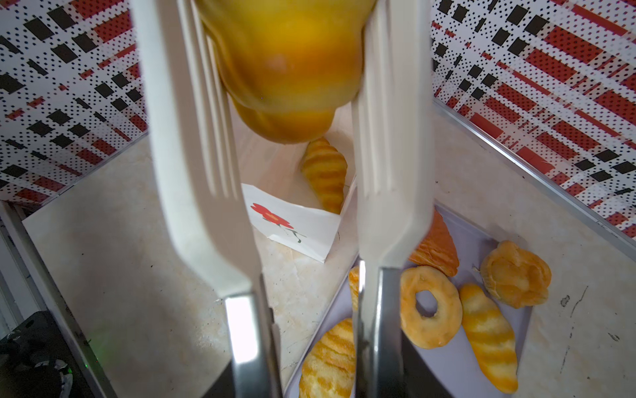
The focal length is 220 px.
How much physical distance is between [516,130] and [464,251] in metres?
0.275

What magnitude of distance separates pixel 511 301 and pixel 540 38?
0.375 metres

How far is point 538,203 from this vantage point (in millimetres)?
416

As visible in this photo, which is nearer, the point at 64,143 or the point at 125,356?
the point at 125,356

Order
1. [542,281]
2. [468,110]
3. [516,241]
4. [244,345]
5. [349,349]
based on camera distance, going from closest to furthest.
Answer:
1. [244,345]
2. [349,349]
3. [542,281]
4. [516,241]
5. [468,110]

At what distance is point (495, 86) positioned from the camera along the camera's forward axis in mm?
431

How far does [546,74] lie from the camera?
1.198 ft

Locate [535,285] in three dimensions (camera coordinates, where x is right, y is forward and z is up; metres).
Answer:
(0.304, 0.318, -0.122)

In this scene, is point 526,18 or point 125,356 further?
point 526,18

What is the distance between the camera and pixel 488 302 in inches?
12.75

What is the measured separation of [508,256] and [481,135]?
0.262 metres

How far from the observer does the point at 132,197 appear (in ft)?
1.307

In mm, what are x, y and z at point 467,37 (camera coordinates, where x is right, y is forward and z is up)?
(266, 410, 270)

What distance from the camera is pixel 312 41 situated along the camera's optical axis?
6.1 centimetres

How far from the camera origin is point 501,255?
1.126 feet

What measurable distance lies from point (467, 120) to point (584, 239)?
0.955ft

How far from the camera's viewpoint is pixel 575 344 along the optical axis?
33.9 centimetres
